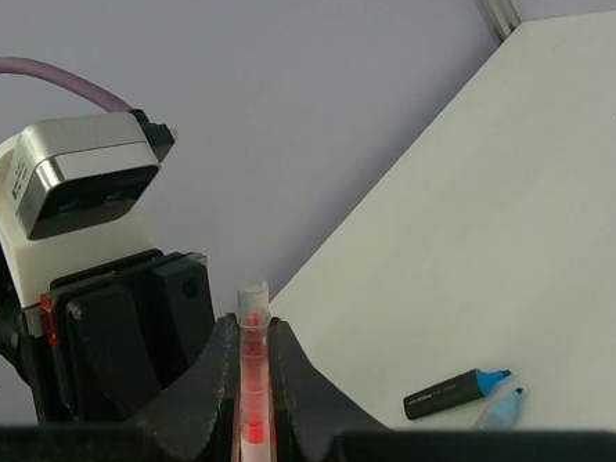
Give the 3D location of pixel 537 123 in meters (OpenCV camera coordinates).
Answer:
(0.275, -0.128, 0.683)

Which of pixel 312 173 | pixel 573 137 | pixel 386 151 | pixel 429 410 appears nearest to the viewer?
pixel 429 410

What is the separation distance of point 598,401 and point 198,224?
1.635 ft

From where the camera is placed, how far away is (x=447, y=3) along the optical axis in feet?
2.739

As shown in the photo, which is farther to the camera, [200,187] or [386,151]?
[386,151]

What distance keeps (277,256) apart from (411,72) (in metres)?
0.339

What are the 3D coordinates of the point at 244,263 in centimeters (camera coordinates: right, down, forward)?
(-9.2, 4.7, 77.2)

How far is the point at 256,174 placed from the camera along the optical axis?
2.459 feet

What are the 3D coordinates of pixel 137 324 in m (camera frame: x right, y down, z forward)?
(-0.062, 0.034, 0.192)

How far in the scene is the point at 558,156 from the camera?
624 millimetres

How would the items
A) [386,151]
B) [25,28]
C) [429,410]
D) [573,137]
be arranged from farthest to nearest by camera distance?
[386,151]
[573,137]
[25,28]
[429,410]

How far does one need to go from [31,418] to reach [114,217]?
1.968ft

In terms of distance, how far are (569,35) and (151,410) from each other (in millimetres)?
830

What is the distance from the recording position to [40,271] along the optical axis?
186mm

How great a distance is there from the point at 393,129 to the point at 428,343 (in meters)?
0.395

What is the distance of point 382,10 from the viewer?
0.786m

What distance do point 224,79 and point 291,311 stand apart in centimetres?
31.4

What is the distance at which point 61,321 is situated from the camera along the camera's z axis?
17.9cm

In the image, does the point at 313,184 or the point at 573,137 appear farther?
the point at 313,184

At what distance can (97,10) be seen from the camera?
0.610 metres

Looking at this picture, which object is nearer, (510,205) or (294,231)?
(510,205)

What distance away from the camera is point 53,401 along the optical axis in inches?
7.74

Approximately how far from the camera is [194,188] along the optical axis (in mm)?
712
